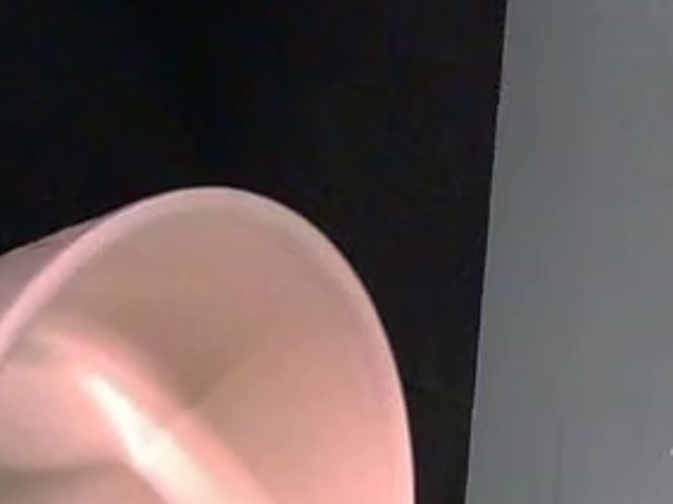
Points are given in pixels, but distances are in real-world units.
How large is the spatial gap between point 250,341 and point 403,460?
4.6 centimetres

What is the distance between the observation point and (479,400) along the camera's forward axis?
76.7 cm

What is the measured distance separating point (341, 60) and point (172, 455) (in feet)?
0.582

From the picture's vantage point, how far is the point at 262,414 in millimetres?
224

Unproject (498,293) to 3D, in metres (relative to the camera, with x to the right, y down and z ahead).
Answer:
(0.137, 0.035, 0.786)

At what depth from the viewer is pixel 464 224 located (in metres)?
0.444

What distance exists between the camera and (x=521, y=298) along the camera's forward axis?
0.774 meters

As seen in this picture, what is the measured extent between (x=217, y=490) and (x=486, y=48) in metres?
0.304

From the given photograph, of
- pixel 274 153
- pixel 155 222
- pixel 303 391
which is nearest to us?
pixel 155 222

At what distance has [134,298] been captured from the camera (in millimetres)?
199

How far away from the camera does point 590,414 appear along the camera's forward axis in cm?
71.6

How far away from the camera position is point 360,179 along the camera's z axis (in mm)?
367

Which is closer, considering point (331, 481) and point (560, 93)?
point (331, 481)

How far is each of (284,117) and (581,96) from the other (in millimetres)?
528

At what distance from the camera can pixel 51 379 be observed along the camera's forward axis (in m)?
0.208

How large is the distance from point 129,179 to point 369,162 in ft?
0.435

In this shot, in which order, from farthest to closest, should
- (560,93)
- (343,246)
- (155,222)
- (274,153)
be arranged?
(560,93) > (343,246) > (274,153) > (155,222)

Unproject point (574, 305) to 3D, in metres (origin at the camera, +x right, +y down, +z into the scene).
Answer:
(0.193, 0.043, 0.748)

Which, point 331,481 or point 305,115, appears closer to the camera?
point 331,481

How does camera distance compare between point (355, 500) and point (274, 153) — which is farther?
point (274, 153)

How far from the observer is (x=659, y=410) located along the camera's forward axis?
27.12 inches

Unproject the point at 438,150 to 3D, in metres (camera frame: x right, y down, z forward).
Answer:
(0.046, -0.044, 0.423)
